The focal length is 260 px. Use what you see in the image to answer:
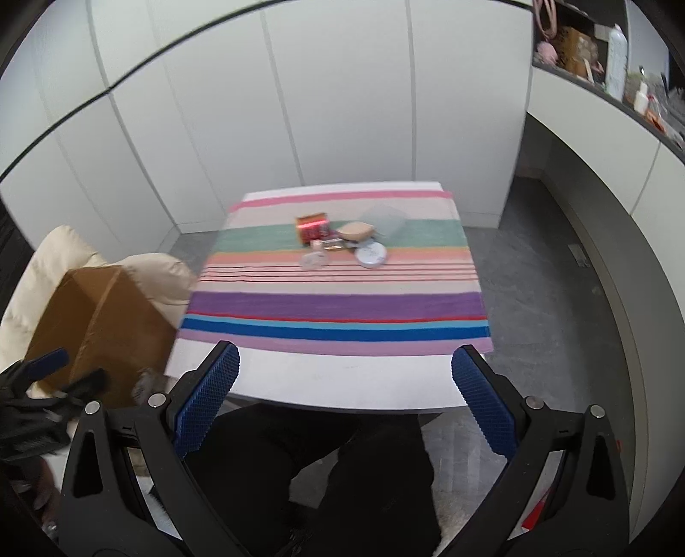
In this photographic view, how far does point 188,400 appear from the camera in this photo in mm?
67

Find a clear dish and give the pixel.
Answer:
[314,260]

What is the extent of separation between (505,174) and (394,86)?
56.8 cm

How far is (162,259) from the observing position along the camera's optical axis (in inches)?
18.95

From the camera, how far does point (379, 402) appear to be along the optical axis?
325 millimetres

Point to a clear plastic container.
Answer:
[383,218]

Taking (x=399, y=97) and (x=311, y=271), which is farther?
(x=399, y=97)

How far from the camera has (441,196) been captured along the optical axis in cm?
58.6

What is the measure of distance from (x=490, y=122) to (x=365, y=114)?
1.511 ft

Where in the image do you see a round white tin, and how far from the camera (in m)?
(370,256), 0.476 m

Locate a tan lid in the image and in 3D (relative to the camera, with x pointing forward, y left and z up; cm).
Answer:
(355, 231), at (48.0, -2.2, 7.3)

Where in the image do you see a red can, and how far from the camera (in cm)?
(313, 228), 49.4 cm

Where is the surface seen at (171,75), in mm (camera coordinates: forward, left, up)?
(660, 686, 779)

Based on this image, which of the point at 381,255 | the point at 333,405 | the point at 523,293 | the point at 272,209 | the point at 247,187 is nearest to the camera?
the point at 333,405

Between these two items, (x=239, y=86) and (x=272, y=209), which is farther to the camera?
(x=239, y=86)

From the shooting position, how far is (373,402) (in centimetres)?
32.7

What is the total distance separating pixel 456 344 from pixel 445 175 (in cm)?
80.2

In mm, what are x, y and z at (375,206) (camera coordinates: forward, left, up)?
(587, -73, 148)

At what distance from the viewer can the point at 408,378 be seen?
341mm

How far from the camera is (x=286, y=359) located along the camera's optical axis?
0.382 m

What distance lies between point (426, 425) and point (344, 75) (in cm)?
112.3

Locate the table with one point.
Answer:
(343, 377)

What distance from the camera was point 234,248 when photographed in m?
0.559
